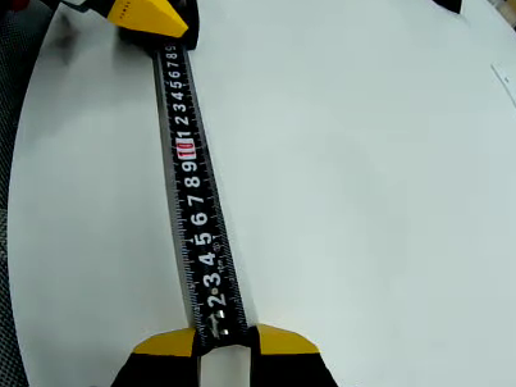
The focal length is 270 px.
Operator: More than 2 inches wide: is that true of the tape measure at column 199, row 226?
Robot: no
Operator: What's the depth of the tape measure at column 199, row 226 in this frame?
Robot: 0.125 meters
